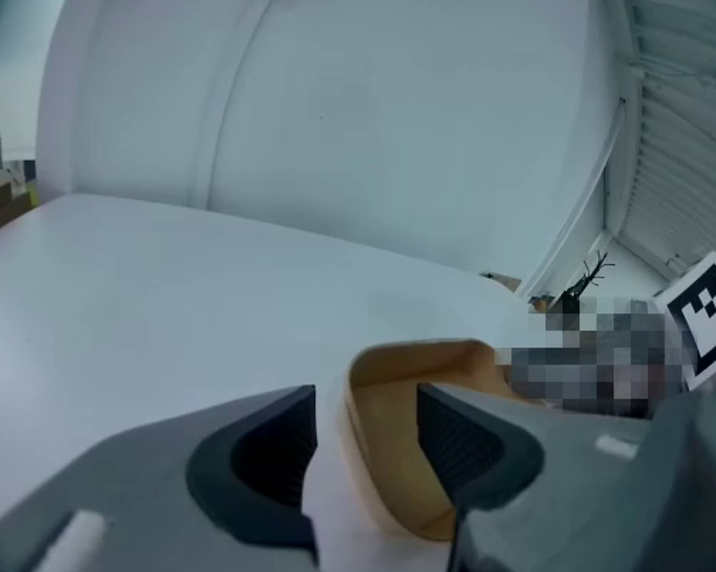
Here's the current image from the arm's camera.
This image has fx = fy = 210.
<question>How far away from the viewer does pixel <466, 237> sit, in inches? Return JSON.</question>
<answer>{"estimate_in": 26.9}</answer>
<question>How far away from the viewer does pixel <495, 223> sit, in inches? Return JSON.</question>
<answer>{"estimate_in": 27.9}</answer>
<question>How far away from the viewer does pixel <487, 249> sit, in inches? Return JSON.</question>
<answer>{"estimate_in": 30.8}</answer>
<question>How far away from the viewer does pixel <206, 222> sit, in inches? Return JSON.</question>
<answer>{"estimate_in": 11.1}</answer>
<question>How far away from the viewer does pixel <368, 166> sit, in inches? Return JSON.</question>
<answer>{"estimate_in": 16.4}</answer>
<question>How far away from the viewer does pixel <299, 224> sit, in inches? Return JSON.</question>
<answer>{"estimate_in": 17.1}</answer>
